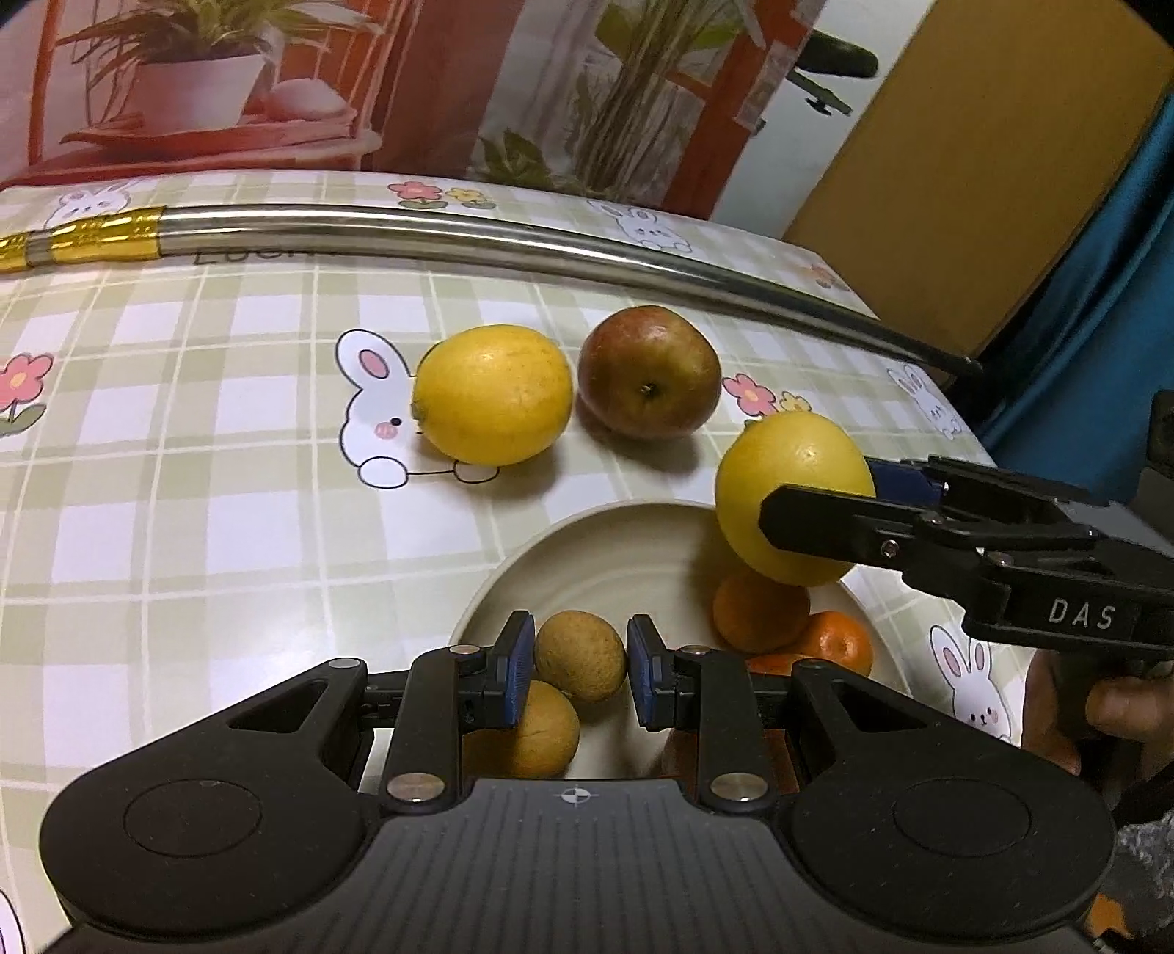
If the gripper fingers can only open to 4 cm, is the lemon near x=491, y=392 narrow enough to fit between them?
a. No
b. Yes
a
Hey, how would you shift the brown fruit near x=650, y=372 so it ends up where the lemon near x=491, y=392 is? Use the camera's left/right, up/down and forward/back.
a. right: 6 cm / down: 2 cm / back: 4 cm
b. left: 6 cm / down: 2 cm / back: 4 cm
b
